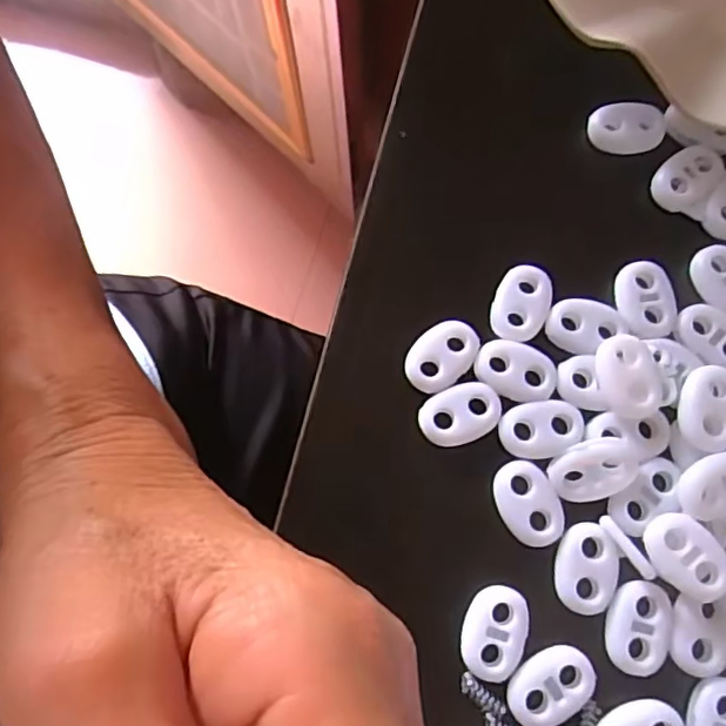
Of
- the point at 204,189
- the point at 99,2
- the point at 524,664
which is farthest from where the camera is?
the point at 204,189

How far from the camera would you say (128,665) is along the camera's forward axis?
10.2cm

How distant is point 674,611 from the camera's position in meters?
0.172

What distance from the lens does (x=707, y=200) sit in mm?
199

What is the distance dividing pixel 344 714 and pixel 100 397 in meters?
0.092

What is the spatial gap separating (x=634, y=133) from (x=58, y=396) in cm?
17.7

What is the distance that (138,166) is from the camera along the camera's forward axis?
4.220 ft

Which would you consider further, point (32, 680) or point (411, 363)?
point (411, 363)

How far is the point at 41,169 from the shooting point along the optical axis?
0.204 meters

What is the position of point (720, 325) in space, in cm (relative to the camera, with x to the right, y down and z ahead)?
(9.9, -1.0, 18.8)

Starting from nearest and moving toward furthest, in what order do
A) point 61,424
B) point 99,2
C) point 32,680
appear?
point 32,680
point 61,424
point 99,2

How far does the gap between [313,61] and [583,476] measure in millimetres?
659

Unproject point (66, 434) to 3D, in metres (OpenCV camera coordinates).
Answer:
(-0.065, 0.016, 0.149)

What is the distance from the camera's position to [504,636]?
0.170m

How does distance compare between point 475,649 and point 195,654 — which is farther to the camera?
point 475,649

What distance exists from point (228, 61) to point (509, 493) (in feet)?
2.694

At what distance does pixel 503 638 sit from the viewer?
0.170 meters

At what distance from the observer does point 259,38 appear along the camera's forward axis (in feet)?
2.420

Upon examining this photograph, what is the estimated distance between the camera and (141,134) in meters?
1.235

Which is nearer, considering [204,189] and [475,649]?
[475,649]

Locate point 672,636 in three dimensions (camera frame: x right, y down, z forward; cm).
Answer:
(7.7, 6.8, 17.0)

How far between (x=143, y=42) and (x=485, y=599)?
3.759 ft

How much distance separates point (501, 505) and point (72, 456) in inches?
4.19
